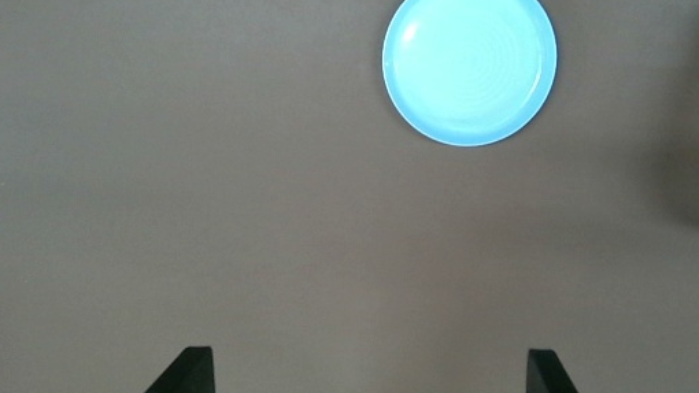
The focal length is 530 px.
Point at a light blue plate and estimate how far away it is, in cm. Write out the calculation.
Location: (470, 45)
Edges: (383, 58), (555, 58)
Apparent span = 555 - 383 = 172 px
True span ≈ 18.5 cm
Depth = focal length * true span / apparent span = 530 * 18.5 / 172 = 57.0 cm
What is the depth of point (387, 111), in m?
0.61
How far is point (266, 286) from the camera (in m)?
0.67
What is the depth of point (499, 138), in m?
0.58
